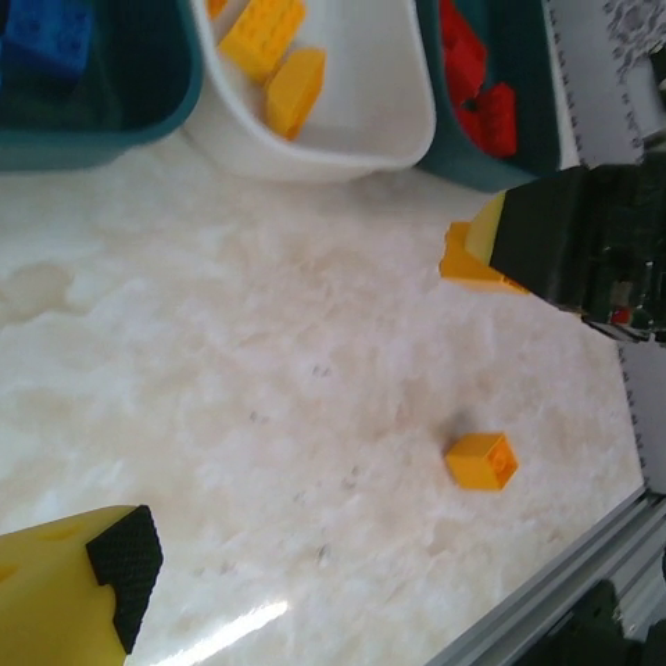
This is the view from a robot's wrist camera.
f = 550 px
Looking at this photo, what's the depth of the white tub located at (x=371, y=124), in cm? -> 39.7 cm
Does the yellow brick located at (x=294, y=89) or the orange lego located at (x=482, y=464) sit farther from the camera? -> the orange lego
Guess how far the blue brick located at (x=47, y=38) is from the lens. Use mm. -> 245 mm
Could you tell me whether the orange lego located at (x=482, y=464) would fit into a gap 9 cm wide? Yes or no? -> yes
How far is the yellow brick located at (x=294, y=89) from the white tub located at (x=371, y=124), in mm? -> 84 mm
